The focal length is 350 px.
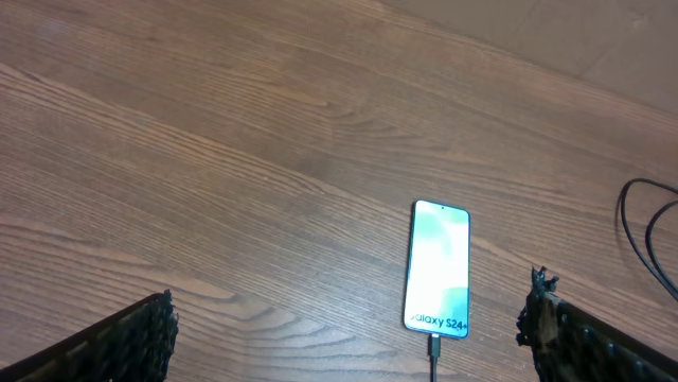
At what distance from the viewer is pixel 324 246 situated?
40.3 cm

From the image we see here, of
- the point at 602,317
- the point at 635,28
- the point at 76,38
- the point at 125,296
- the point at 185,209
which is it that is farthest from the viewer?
the point at 635,28

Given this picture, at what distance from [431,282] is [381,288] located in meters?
0.06

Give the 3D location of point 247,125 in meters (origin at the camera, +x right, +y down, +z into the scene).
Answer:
(-0.122, -0.087, 0.453)

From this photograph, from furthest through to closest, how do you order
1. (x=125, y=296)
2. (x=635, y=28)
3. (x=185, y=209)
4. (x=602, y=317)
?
1. (x=635, y=28)
2. (x=602, y=317)
3. (x=185, y=209)
4. (x=125, y=296)

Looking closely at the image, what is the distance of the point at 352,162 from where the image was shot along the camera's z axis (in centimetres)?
45.8

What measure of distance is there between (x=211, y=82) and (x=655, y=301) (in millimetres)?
664

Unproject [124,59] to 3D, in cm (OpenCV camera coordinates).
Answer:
(-29.3, -17.9, 46.4)

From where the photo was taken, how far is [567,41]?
573 millimetres

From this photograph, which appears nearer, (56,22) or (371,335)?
(371,335)

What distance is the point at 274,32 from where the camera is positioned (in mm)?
534

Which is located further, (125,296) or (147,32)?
(147,32)

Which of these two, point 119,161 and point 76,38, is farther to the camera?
point 76,38

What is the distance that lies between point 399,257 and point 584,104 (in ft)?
1.49

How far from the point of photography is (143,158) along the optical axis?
1.342ft

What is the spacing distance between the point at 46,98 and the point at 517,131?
65.2 centimetres

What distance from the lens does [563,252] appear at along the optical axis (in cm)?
45.7

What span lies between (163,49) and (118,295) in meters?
0.34

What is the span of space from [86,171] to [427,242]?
1.342ft

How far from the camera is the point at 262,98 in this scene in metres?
0.48

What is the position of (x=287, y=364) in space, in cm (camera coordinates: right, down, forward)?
(-5.3, 17.4, 34.6)

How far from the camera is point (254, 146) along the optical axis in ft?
1.45

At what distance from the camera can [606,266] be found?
1.508ft
